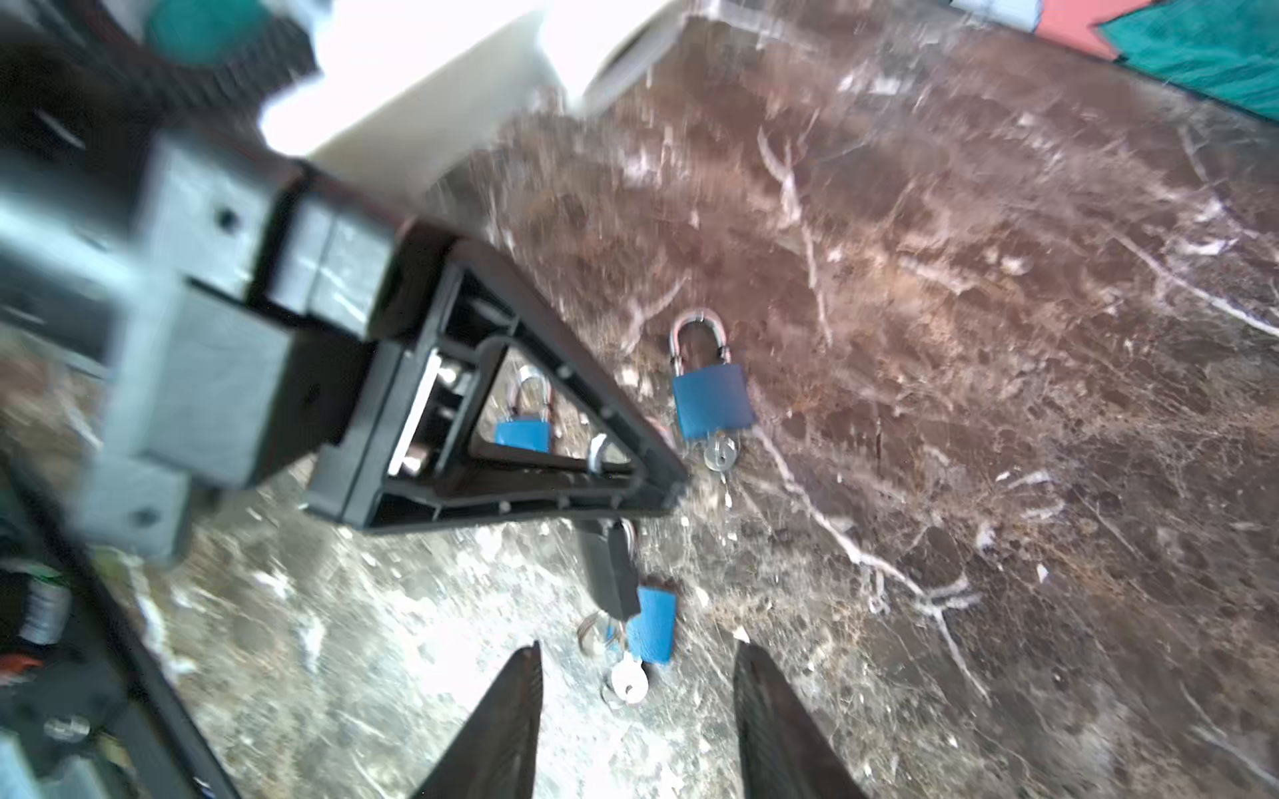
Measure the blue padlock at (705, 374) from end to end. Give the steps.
Real span ≈ 8.5 cm
Endpoints: (689, 310), (720, 431)
Span in pixels = √((720 - 689)² + (431 - 310)²) = 125 px
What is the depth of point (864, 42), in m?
0.35
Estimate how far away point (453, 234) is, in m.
0.09
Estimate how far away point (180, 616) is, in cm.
30.2
